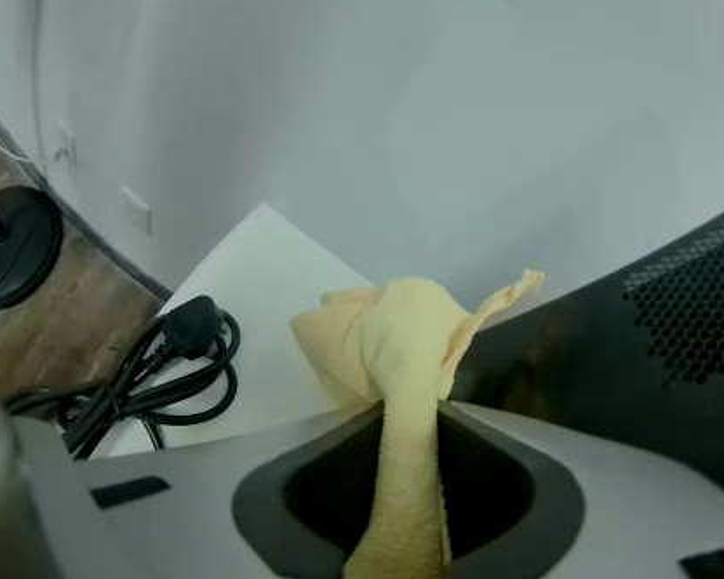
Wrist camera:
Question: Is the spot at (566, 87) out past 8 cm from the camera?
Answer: yes

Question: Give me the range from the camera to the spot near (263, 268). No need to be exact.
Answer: 23 cm

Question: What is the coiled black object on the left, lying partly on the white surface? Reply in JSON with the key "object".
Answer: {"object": "power cable with a plug"}

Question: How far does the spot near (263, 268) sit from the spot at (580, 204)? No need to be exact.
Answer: 36 cm

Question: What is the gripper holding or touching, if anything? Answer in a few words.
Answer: A yellow cloth

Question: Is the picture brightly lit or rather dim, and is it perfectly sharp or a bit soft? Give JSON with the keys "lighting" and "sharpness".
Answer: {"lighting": "rather dim", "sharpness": "a bit soft"}

